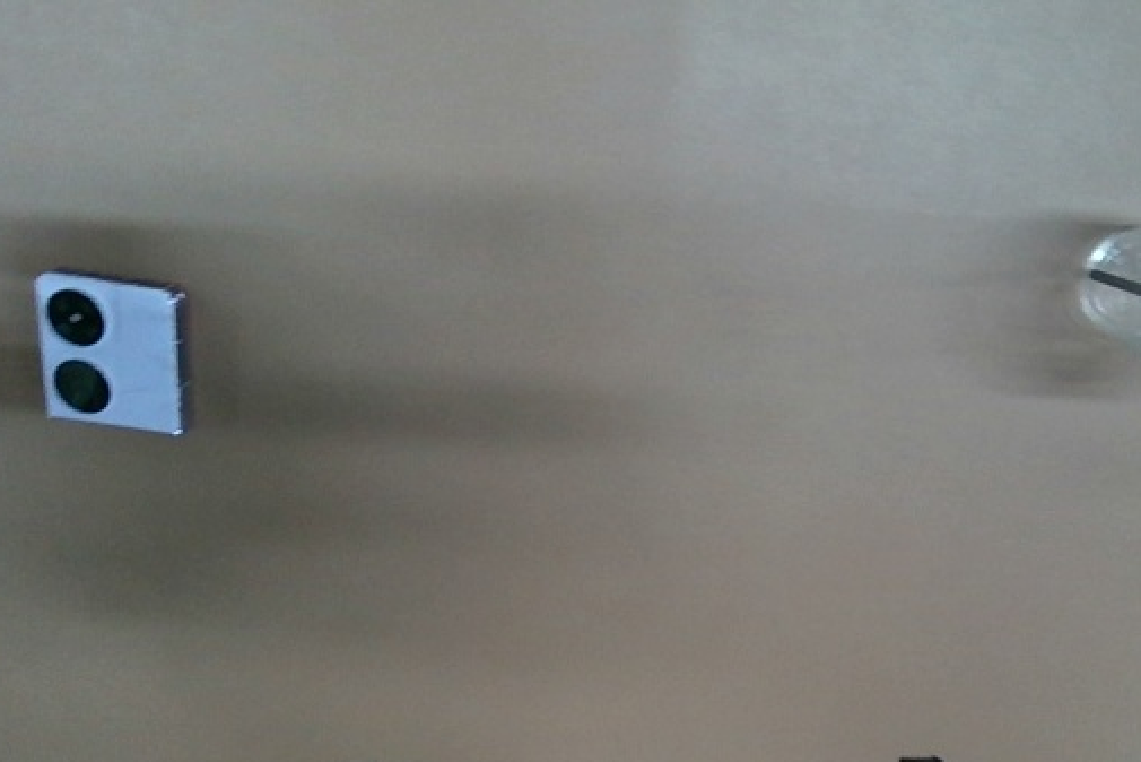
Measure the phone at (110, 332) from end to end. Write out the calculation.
Physical span ≈ 8.5 cm
Opposite edges: (110, 279), (110, 426)
Span in the image = 426 − 279 = 147 px
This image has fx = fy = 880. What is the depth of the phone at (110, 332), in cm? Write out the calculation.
Distance from the camera = focal length × physical span ÷ span in the image = 880 × 8.5 ÷ 147 = 50.9 cm
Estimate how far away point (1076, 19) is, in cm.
44.0
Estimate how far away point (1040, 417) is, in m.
0.514
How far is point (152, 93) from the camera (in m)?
0.453
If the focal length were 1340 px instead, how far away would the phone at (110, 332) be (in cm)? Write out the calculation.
Distance from the camera = focal length × physical span ÷ span in the image = 1340 × 8.5 ÷ 147 = 77.5 cm
